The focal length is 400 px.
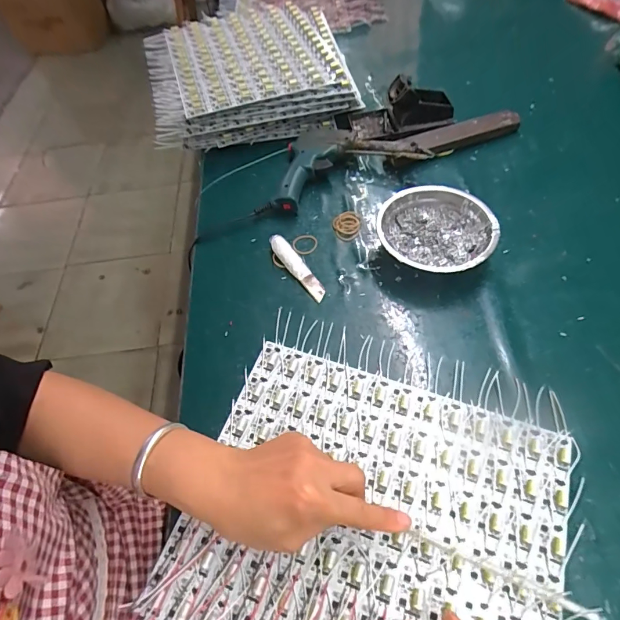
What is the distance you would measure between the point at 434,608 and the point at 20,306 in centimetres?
162.8

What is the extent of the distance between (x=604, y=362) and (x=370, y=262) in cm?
25.1

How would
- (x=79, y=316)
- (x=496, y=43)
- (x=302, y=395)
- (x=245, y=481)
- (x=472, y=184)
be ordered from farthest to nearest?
(x=79, y=316), (x=496, y=43), (x=472, y=184), (x=302, y=395), (x=245, y=481)

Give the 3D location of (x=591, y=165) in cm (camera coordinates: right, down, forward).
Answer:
(36.4, -18.6, 51.1)

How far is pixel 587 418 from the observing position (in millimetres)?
348

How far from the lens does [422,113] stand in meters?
0.57

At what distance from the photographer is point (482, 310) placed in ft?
1.37

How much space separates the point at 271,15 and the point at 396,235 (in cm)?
47.2

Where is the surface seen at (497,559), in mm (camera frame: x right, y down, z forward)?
(142, 189, 300)

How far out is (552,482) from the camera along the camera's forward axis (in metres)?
0.32

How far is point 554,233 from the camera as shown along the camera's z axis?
1.526ft

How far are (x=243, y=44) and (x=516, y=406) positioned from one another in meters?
0.66

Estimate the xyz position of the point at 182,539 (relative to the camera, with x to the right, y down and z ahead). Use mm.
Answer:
(-103, 185, 320)

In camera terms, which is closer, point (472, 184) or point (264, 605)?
point (264, 605)

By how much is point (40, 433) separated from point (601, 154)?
0.71 meters

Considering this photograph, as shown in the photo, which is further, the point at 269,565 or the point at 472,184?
the point at 472,184

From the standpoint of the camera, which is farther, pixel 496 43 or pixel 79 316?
pixel 79 316

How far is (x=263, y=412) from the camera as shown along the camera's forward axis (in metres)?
0.38

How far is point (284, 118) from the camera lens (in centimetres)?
59.0

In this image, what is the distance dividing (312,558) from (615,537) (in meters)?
0.23

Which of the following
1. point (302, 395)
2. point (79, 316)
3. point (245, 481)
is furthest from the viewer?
point (79, 316)

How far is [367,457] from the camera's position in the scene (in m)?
0.35

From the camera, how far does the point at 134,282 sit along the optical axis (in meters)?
1.44
